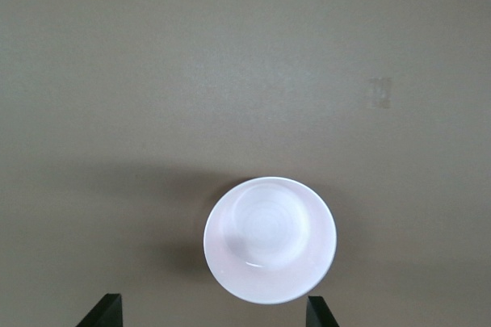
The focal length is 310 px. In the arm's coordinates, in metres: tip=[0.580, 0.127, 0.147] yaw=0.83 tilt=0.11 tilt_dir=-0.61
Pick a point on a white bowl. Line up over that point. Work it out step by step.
White bowl: at (270, 232)
Going straight down, the gripper lands at: (222, 216)
Error right in the image ≈ 0.049 m
Error up in the image ≈ -0.021 m
Image right, in the arm's axes = (cos(yaw), sin(yaw)) = (cos(0.83), sin(0.83)) = (0.675, 0.738)
Image up, in the arm's axes = (-sin(yaw), cos(yaw)) = (-0.738, 0.675)
Move = error right × image right + error up × image up = 0.049 × (0.675, 0.738) + (-0.021) × (-0.738, 0.675) = (0.049, 0.022) m
Target = tip + move = (0.580, 0.127) + (0.049, 0.022) = (0.629, 0.149) m
Distance to move = √(0.049² + 0.022²) = 0.054 m
Lined up to begin with (within 0.02 m)? 0.054 ≥ 0.02, so no
